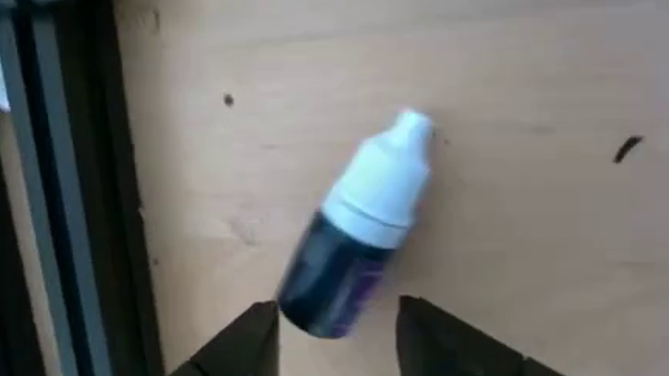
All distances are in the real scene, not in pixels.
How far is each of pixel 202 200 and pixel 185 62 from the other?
3.4 cm

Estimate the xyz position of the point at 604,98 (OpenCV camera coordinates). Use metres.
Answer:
(0.047, -0.016, 0.093)

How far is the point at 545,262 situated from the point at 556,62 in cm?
3.8

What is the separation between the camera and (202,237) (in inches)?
5.07

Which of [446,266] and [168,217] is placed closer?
[446,266]

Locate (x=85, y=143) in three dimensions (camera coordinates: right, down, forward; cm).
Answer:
(-5.9, -1.1, 11.5)

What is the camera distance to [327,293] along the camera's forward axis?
0.320 feet

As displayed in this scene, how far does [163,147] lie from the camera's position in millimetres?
127

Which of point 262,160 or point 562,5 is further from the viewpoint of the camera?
point 262,160

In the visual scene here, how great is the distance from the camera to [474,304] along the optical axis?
0.109 meters

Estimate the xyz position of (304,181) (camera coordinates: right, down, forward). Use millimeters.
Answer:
(-7, -1, 116)

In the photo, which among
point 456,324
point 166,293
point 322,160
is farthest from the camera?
point 166,293

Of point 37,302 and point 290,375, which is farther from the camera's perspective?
point 37,302

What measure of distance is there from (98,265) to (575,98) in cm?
11.1

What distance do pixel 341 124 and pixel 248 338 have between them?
0.051m

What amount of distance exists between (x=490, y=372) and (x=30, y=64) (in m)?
0.117

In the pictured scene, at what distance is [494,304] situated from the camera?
0.352 ft

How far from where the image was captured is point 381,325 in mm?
117

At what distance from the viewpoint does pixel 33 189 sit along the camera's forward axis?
119mm

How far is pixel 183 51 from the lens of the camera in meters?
0.119

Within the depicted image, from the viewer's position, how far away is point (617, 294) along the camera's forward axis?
9.9cm

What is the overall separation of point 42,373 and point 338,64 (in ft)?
0.478

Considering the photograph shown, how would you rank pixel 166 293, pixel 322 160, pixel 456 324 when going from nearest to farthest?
pixel 456 324 < pixel 322 160 < pixel 166 293
